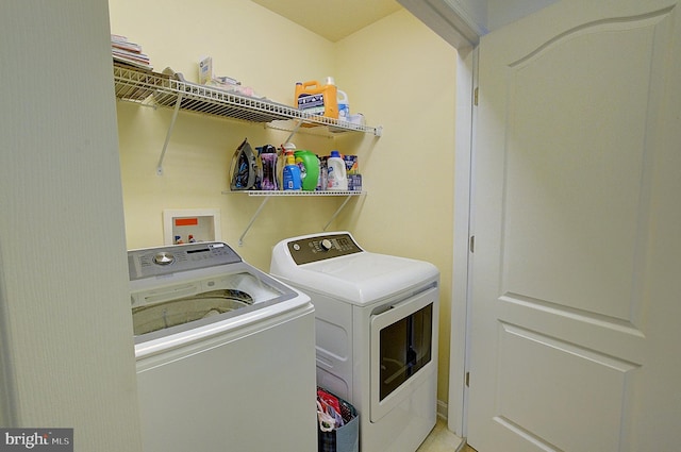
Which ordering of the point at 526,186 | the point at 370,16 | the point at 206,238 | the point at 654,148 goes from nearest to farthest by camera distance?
the point at 654,148, the point at 526,186, the point at 206,238, the point at 370,16

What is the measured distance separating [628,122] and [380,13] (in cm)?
171

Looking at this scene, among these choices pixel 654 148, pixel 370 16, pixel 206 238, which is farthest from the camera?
pixel 370 16

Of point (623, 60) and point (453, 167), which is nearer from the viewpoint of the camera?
point (623, 60)

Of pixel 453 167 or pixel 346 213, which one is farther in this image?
pixel 346 213

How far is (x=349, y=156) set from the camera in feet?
7.64

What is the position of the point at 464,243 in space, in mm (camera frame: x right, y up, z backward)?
(716, -98, -1728)

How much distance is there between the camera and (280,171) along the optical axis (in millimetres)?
1924

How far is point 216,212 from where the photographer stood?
185cm

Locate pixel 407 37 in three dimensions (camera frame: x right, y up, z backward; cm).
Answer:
(46, 131, -208)

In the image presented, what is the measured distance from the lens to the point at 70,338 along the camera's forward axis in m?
0.41

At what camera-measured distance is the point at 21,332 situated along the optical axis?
37 centimetres

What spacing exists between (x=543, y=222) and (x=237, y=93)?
1607mm

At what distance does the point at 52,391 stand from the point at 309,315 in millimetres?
754

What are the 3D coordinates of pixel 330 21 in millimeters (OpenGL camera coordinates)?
(-75, 1519, -2225)

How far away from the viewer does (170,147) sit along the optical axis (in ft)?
5.49

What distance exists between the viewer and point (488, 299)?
1.62 metres

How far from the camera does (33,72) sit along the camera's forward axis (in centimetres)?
37

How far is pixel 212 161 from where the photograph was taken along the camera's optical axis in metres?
1.84

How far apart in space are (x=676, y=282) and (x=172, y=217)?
222 centimetres

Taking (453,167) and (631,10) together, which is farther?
(453,167)

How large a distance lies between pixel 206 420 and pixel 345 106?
1971 millimetres

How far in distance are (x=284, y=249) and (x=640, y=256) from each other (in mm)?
1610
